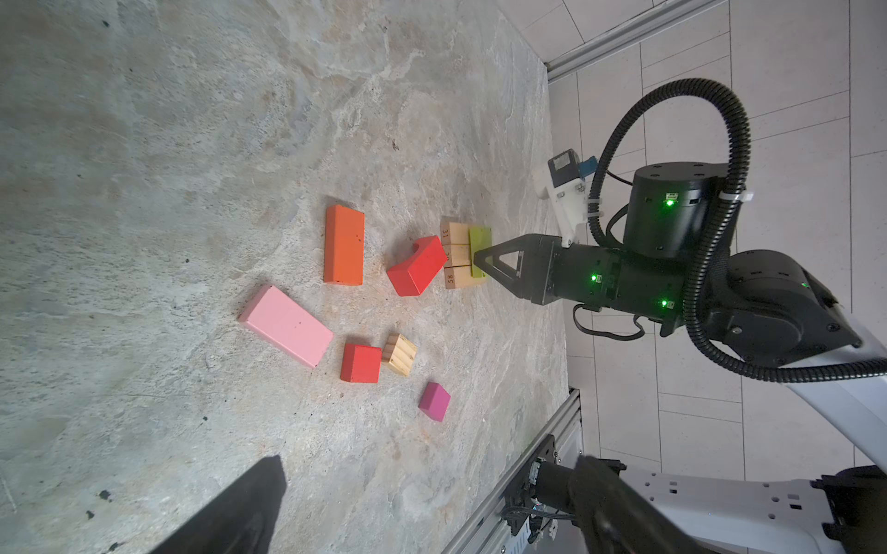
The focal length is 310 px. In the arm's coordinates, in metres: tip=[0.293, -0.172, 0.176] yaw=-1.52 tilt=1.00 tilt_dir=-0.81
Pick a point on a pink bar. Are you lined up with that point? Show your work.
Pink bar: pixel (272, 314)
Going straight down, the gripper lands at: (227, 401)
Offset right in the picture ≈ 0.019 m
Offset up in the picture ≈ 0.053 m
Picture right, in the arm's axes = (cos(yaw), sin(yaw)) = (cos(-1.52), sin(-1.52)) = (0.051, -0.999)
Picture up, in the arm's axes = (-sin(yaw), cos(yaw)) = (0.999, 0.051)
Move = offset right × picture right + offset up × picture up = 0.019 × (0.051, -0.999) + 0.053 × (0.999, 0.051) = (0.054, -0.016) m
Target = tip + move = (0.293, -0.172) + (0.054, -0.016) = (0.347, -0.188) m
Distance to move = √(0.054² + (-0.016)²) = 0.056 m
Lined up (within 0.02 m)? 0.056 ≥ 0.02, so no
